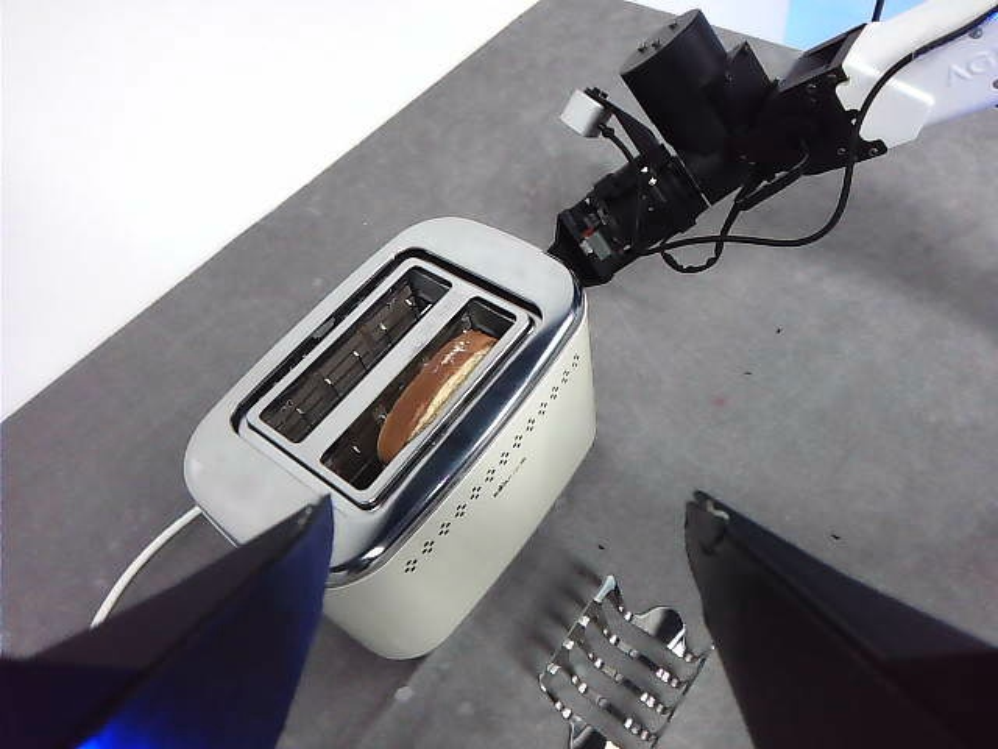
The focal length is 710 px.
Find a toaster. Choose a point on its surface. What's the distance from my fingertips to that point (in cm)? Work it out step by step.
Where the fingertips would meet: at (510, 518), depth ~ 13.3 cm
Toaster: at (431, 523), depth ~ 38.1 cm
Ahead = object depth - fingertip depth = 38.1 - 13.3 = 24.8 cm
Right of the fingertips ~ -4.3 cm
Down from the fingertips ~ 5.3 cm
Total distance = sqrt(ahead**2 + right**2 + down**2) = sqrt(24.8**2 + (-4.3)**2 + 5.3**2) = 25.7 cm
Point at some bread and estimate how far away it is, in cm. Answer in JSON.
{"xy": [442, 375], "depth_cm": 41.6}
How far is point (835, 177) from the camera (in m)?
0.716
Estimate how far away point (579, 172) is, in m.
0.776
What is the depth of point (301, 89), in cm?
77.6
